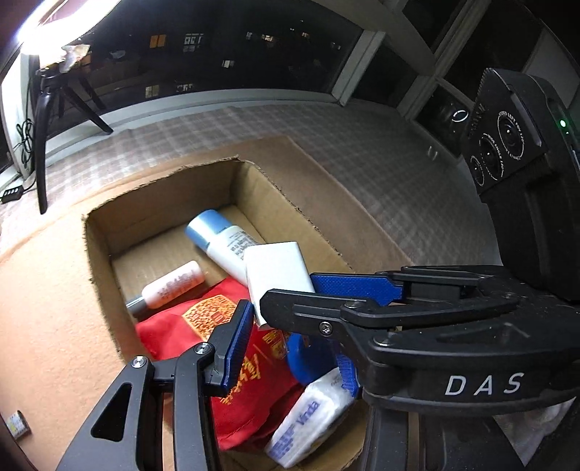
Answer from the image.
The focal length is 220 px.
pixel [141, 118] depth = 29 centimetres
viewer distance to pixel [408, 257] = 31 centimetres
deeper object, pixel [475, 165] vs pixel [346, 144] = pixel [346, 144]
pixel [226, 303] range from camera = 14 centimetres
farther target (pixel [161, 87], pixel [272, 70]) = pixel [272, 70]
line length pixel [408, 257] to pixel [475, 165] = 24 centimetres
